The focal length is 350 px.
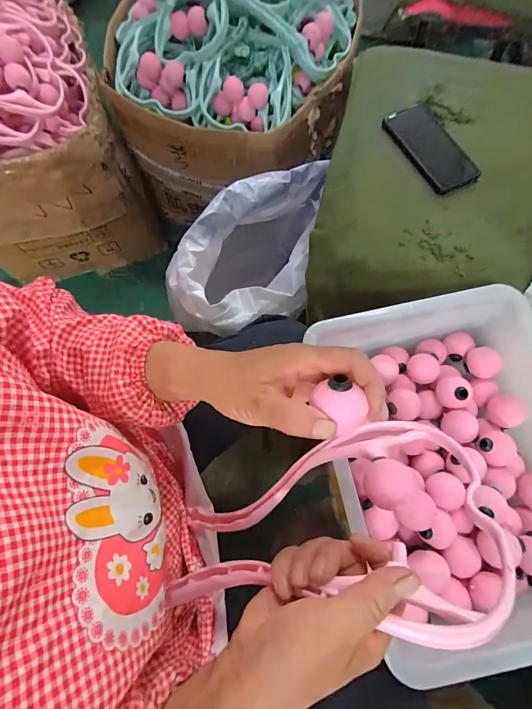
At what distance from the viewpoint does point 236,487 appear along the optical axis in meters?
0.53

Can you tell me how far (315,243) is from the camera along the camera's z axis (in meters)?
0.51

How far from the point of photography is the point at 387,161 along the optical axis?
53.6 cm

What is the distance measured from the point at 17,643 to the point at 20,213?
0.89 metres

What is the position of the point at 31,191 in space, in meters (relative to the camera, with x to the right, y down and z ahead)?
(-0.506, -0.352, 0.748)

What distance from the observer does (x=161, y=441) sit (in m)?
0.45

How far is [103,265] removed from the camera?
1.10 m

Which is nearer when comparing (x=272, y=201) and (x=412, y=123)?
(x=412, y=123)

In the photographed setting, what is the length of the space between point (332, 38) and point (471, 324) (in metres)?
0.72

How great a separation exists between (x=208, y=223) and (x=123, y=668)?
1.924ft

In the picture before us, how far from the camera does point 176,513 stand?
401 mm

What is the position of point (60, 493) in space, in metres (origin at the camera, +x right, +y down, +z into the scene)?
(-0.129, 0.088, 0.218)

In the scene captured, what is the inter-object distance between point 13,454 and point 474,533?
1.493 ft

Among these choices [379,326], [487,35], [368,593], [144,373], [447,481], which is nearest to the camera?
[368,593]

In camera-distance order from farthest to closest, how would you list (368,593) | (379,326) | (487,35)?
(487,35), (379,326), (368,593)

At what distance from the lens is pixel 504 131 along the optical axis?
1.913 feet

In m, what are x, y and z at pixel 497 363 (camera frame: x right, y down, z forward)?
(0.304, 0.011, 0.455)

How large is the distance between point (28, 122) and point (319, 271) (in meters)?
0.69

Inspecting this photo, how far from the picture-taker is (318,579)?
235mm

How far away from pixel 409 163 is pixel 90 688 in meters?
0.68

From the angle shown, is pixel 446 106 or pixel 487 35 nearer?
pixel 446 106

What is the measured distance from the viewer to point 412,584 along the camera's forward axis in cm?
20.5

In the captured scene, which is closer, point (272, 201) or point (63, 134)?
point (272, 201)
